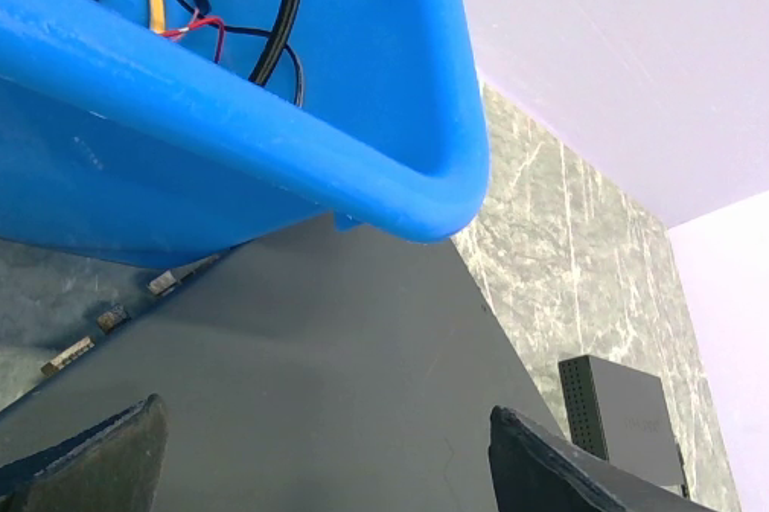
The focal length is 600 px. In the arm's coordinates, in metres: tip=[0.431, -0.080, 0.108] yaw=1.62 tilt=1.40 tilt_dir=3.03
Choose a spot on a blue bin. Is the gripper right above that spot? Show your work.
Blue bin: pixel (32, 116)
Spot straight below the gripper: (217, 453)
Offset right in the picture ≈ -0.080 m
Offset up in the picture ≈ 0.042 m
Picture right, in the arm's axes = (cos(yaw), sin(yaw)) = (cos(1.62), sin(1.62)) = (-0.049, 0.999)
Picture up, in the arm's axes = (-sin(yaw), cos(yaw)) = (-0.999, -0.049)
Move = offset right * picture right + offset up * picture up = -0.080 * (-0.049, 0.999) + 0.042 * (-0.999, -0.049) = (-0.038, -0.082) m
Target = tip + move = (0.431, -0.080) + (-0.038, -0.082) = (0.393, -0.162) m
Distance to move = sqrt((-0.038)^2 + (-0.082)^2) = 0.090 m
Lined up (within 0.02 m)? 0.090 >= 0.02, so no
